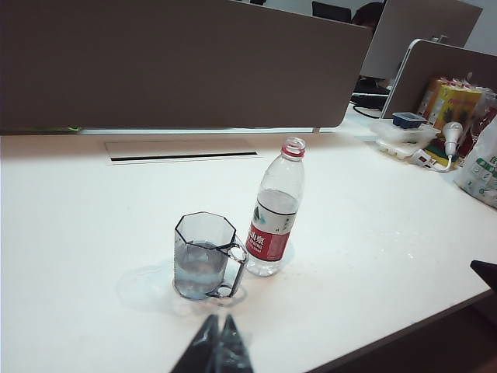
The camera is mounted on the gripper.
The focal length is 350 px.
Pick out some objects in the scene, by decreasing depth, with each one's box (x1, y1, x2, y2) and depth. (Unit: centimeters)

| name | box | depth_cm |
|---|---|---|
| gray desk divider | [381, 40, 497, 118] | 124.6 |
| white plug | [443, 121, 463, 157] | 123.5 |
| clear plastic container | [370, 119, 440, 147] | 117.1 |
| gray desk divider | [0, 0, 370, 133] | 76.9 |
| plastic water bottle | [246, 137, 305, 276] | 49.3 |
| clear glass mug | [173, 212, 248, 300] | 46.1 |

